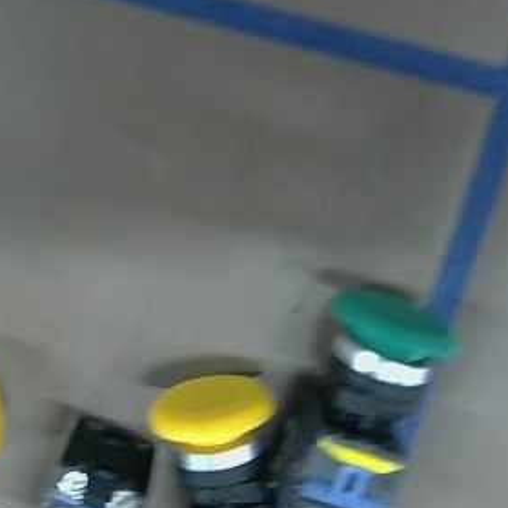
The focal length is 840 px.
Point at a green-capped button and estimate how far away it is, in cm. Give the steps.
Pixel: (406, 334)
Edge pixels: (334, 301), (452, 354)
Size in the image = √((452 - 334)² + (354 - 301)²) = 129 px
Physical size ≈ 3.6 cm
Depth = focal length · physical size / size in the image = 840 · 3.6 / 129 = 23.4 cm
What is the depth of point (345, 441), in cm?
24.2
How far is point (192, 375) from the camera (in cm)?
28.1
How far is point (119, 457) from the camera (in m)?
0.268
